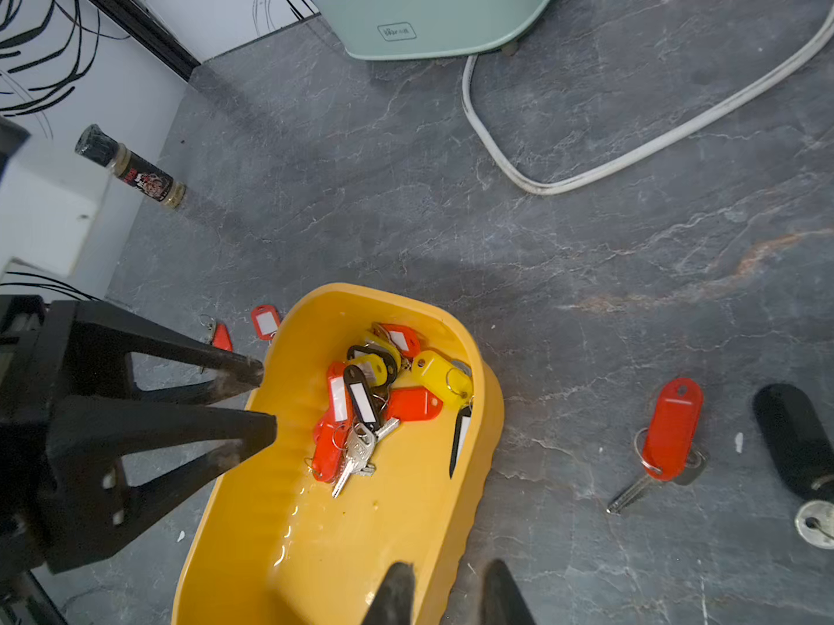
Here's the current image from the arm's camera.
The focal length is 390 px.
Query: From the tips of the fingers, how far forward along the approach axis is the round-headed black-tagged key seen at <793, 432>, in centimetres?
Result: Roughly 7.9 centimetres.
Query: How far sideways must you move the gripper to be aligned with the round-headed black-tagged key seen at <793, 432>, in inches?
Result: From here, 6.1 inches to the right.
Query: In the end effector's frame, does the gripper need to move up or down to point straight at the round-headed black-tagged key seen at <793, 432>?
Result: Go down.
